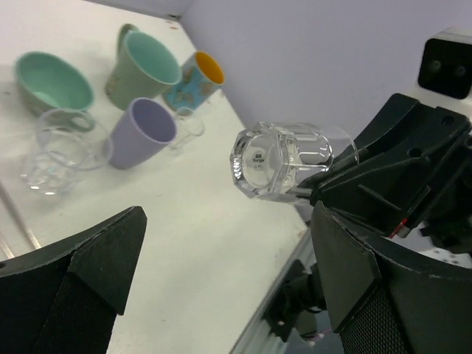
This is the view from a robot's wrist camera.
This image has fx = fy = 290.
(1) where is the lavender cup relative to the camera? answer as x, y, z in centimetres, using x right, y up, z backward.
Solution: [-14.2, 9.7, -44.2]
